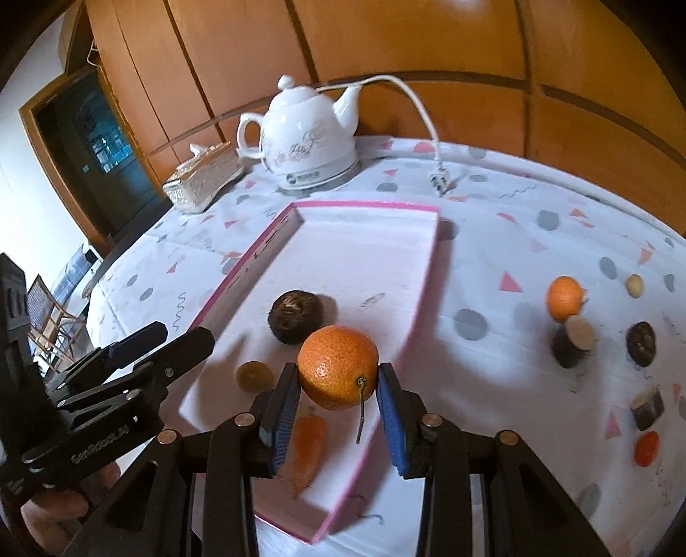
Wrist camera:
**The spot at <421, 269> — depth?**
roughly 23.7 cm

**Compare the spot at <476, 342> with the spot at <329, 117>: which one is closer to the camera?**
the spot at <476, 342>

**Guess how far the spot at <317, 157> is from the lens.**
roughly 35.1 cm

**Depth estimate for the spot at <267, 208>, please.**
roughly 39.9 cm

